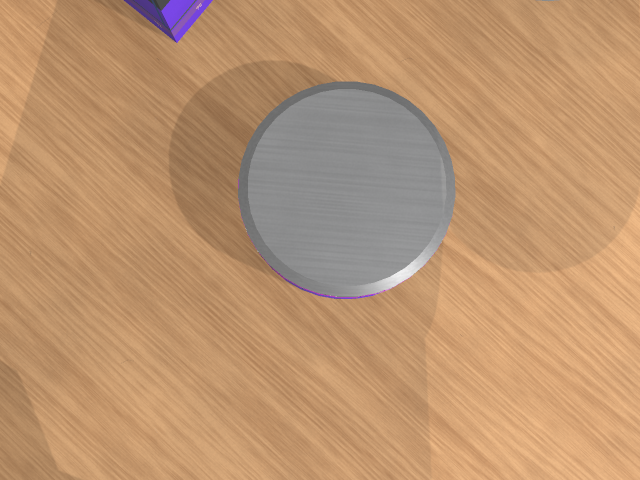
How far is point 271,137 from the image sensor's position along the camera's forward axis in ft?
1.376

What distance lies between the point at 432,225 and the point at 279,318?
0.256 feet

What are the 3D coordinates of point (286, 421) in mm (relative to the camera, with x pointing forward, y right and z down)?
(444, -14, 75)

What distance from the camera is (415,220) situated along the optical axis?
41.7cm

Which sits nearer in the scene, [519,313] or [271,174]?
[271,174]

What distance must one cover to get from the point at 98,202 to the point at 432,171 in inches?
5.54

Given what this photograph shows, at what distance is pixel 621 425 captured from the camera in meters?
0.445

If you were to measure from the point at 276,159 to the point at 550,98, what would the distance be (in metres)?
0.124

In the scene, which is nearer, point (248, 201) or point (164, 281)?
point (248, 201)

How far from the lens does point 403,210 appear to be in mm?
417

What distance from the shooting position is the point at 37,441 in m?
0.444

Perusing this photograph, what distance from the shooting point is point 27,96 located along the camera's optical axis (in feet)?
1.496

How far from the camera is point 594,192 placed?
0.453 metres

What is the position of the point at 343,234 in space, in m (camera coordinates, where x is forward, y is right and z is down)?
(0.416, 0.009, -0.002)

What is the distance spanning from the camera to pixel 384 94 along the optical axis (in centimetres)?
42.2

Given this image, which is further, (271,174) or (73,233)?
(73,233)
